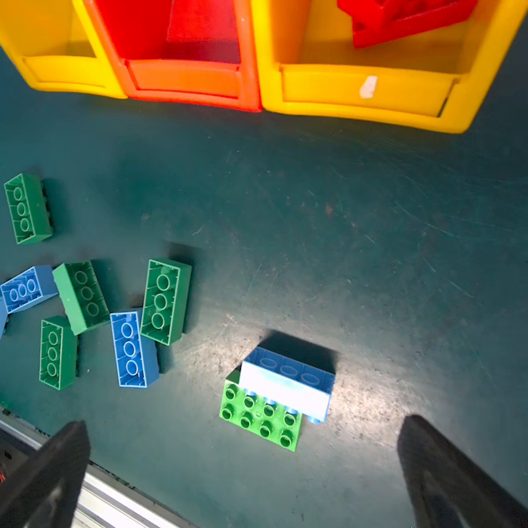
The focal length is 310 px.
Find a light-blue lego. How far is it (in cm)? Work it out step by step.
Pixel: (285, 383)
Opposite edges: (240, 367), (330, 400)
Size in the image = √((330 - 240)² + (400 - 367)²) = 96 px
Actual size ≈ 6.4 cm
Distance = focal length · actual size / size in the image = 310 · 6.4 / 96 = 20.7 cm
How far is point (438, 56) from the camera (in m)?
0.194
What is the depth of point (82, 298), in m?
0.302
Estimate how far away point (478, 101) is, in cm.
15.7
